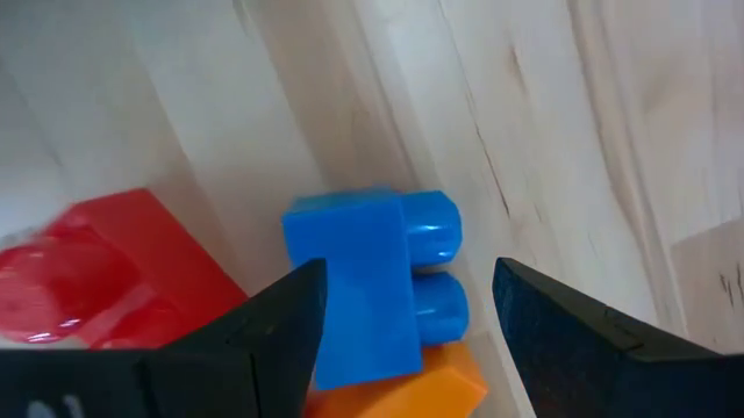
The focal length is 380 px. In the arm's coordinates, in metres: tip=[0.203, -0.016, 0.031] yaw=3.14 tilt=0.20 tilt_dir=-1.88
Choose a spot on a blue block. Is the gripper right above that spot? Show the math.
Blue block: pixel (372, 279)
Going straight down, the gripper lands at: (407, 262)
Error right in the picture ≈ -0.011 m
Error up in the picture ≈ -0.005 m
Picture right, in the arm's axes = (cos(yaw), sin(yaw)) = (cos(3.14), sin(3.14)) = (-1.000, 0.002)
Picture up, in the arm's axes = (-sin(yaw), cos(yaw)) = (-0.002, -1.000)
Move = error right · picture right + error up · picture up = -0.011 · (-1.000, 0.002) + (-0.005) · (-0.002, -1.000) = (0.011, 0.005) m
Target = tip + move = (0.203, -0.016) + (0.011, 0.005) = (0.214, -0.011) m
Length of the move = √(0.011² + 0.005²) = 0.012 m
Lined up (within 0.02 m)? 0.012 < 0.02, so yes
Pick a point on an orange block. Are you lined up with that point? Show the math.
Orange block: pixel (436, 389)
Going straight down, the gripper lands at: (407, 262)
Error right in the picture ≈ 0.012 m
Error up in the picture ≈ -0.049 m
Picture right, in the arm's axes = (cos(yaw), sin(yaw)) = (cos(3.14), sin(3.14)) = (-1.000, 0.002)
Picture up, in the arm's axes = (-sin(yaw), cos(yaw)) = (-0.002, -1.000)
Move = error right · picture right + error up · picture up = 0.012 · (-1.000, 0.002) + (-0.049) · (-0.002, -1.000) = (-0.012, 0.049) m
Target = tip + move = (0.203, -0.016) + (-0.012, 0.049) = (0.191, 0.033) m
Length of the move = √((-0.012)² + 0.049²) = 0.050 m
Lined up (within 0.02 m)? 0.050 ≥ 0.02, so no
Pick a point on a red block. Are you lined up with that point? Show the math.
Red block: pixel (94, 273)
Going straight down, the gripper lands at: (407, 262)
Error right in the picture ≈ -0.086 m
Error up in the picture ≈ 0.004 m
Picture right, in the arm's axes = (cos(yaw), sin(yaw)) = (cos(3.14), sin(3.14)) = (-1.000, 0.002)
Picture up, in the arm's axes = (-sin(yaw), cos(yaw)) = (-0.002, -1.000)
Move = error right · picture right + error up · picture up = -0.086 · (-1.000, 0.002) + 0.004 · (-0.002, -1.000) = (0.086, -0.004) m
Target = tip + move = (0.203, -0.016) + (0.086, -0.004) = (0.289, -0.020) m
Length of the move = √(0.086² + (-0.004)²) = 0.086 m
Lined up (within 0.02 m)? 0.086 ≥ 0.02, so no
